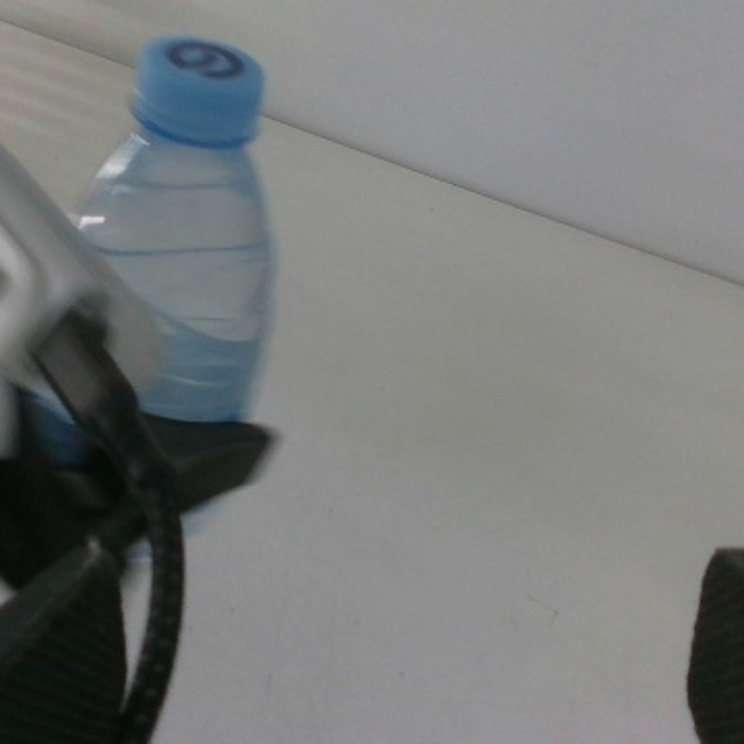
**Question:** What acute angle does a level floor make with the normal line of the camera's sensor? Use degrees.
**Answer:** Around 57°

